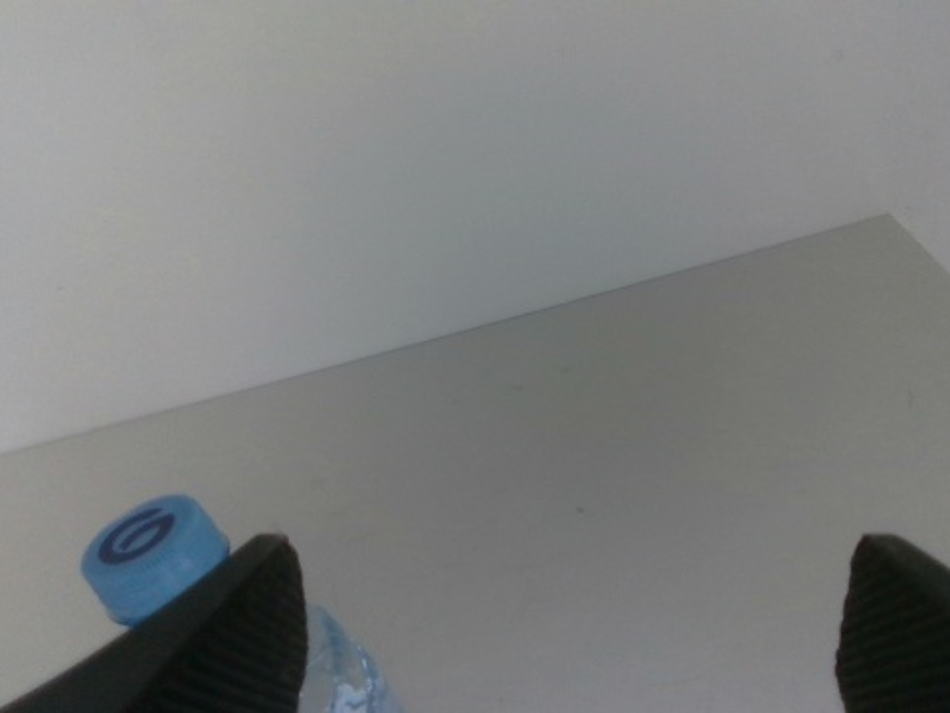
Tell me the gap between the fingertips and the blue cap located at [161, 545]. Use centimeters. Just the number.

13.7

